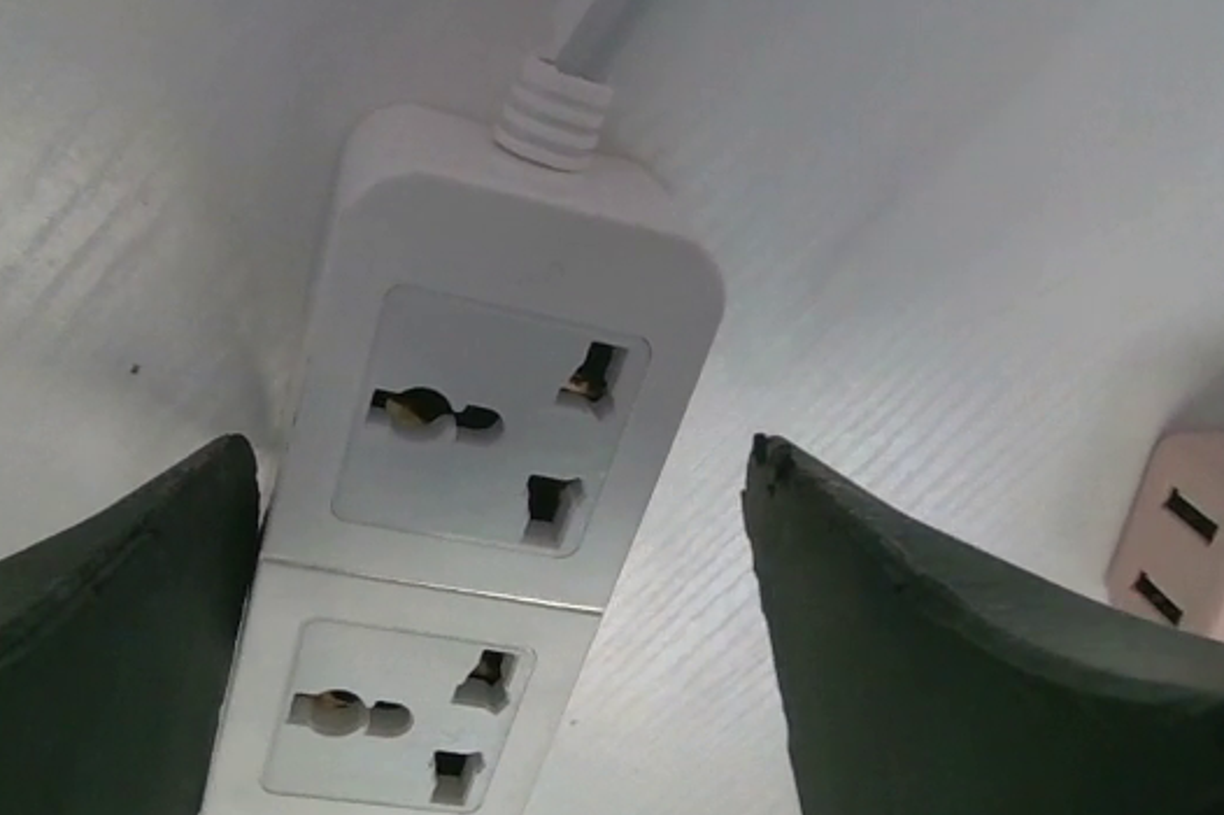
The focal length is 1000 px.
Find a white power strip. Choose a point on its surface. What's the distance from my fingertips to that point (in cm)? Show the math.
Where the fingertips would meet: pixel (499, 457), depth ≈ 14.9 cm
White power strip: pixel (515, 292), depth ≈ 11.6 cm
Forward = object depth - fingertip depth = 11.6 - 14.9 = -3.3 cm
Right of the fingertips ≈ 0.2 cm
Down from the fingertips ≈ -2.3 cm
Straight-line distance = √(forward² + right² + down²) = √((-3.3)² + 0.2² + (-2.3)²) = 4.0 cm
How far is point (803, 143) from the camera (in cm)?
14.8
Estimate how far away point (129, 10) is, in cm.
12.9
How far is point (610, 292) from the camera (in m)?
0.118
